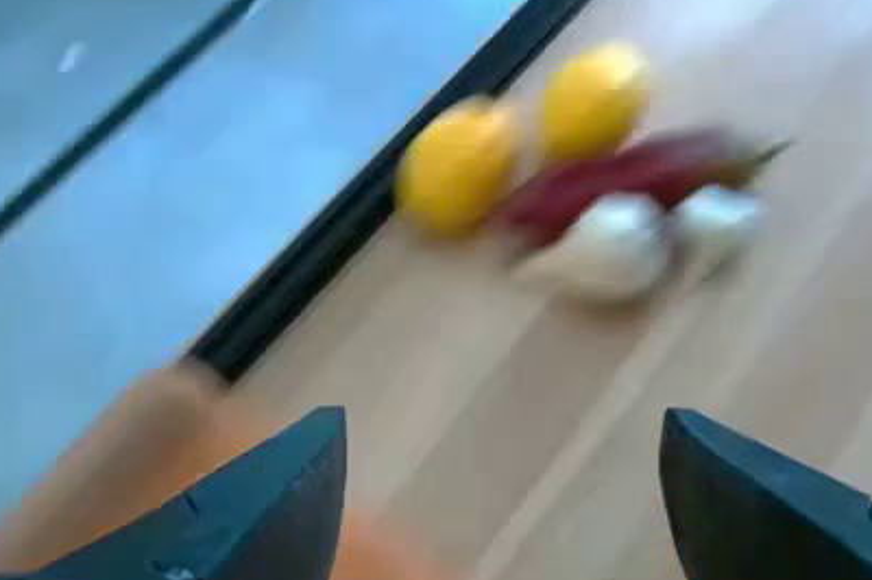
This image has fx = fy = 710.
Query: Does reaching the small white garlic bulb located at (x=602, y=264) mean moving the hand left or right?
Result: From what I can see, right.
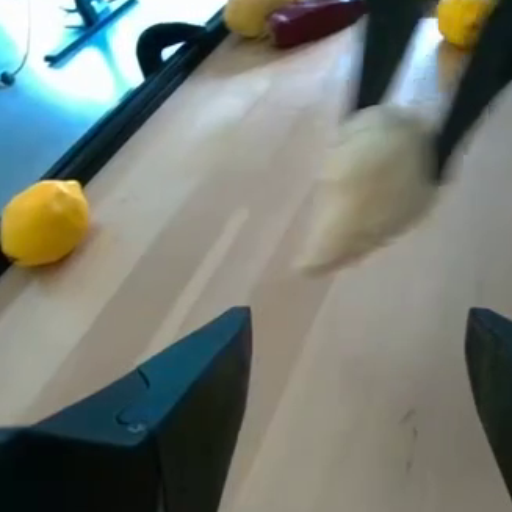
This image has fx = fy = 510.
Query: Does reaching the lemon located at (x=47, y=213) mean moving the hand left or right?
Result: From what I can see, left.
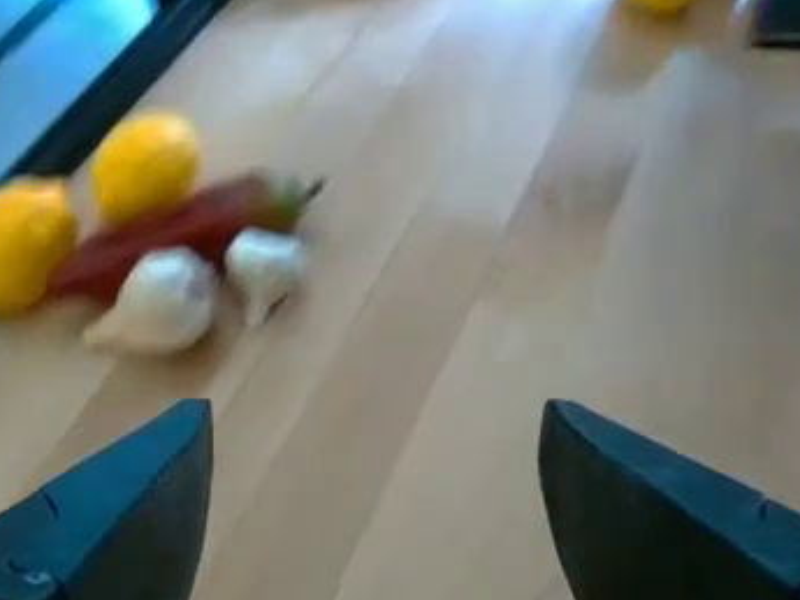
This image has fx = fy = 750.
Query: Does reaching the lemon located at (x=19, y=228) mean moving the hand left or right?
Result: From what I can see, left.
